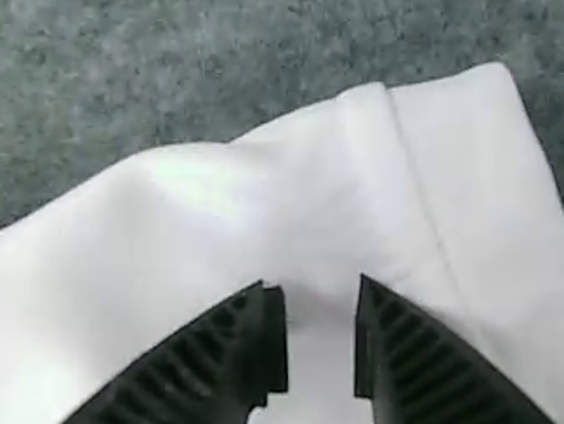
distance camera to the surface at column 134, row 414 (mm) = 101
distance camera to the surface at column 108, row 145 (mm) = 149
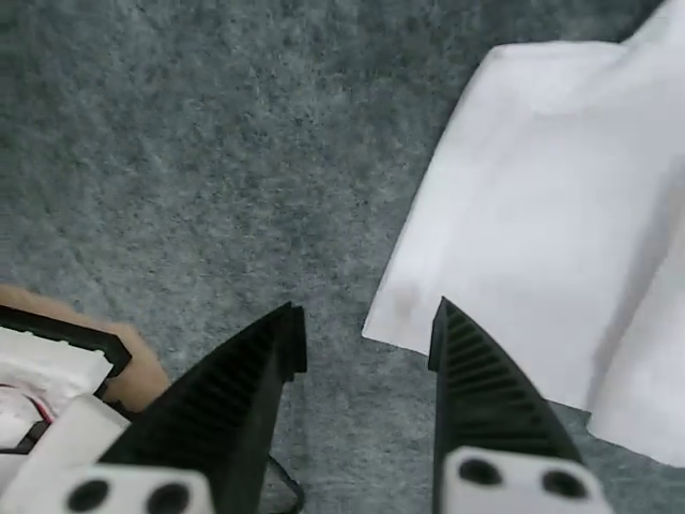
distance camera to the surface at column 642, row 412 (mm) = 169
distance camera to the surface at column 244, row 464 (mm) = 87
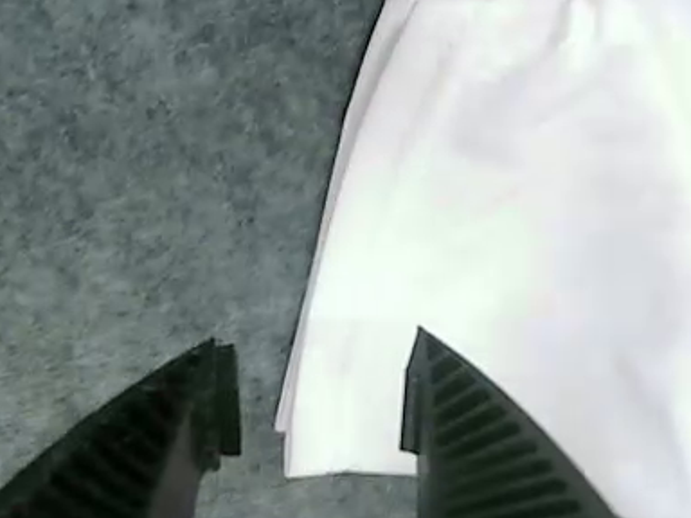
distance camera to the surface at column 90, row 312 (mm) = 179
distance camera to the surface at column 56, row 33 (mm) = 158
